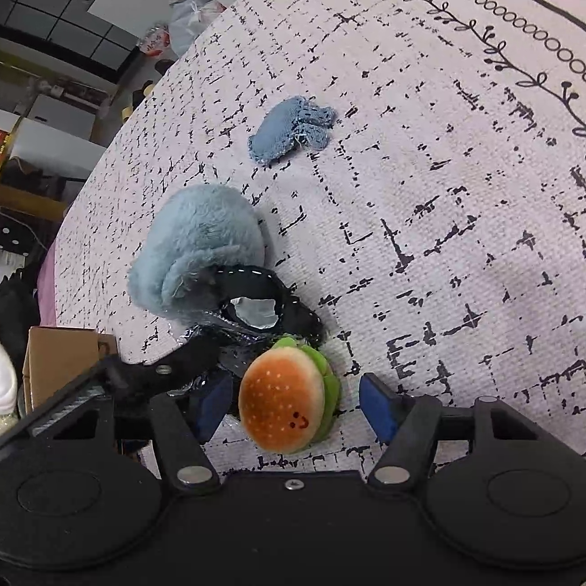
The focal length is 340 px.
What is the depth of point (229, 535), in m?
0.042
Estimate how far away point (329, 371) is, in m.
0.167
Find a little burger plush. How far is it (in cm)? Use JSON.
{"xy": [285, 401], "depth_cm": 15.5}
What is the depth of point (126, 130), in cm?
48.4
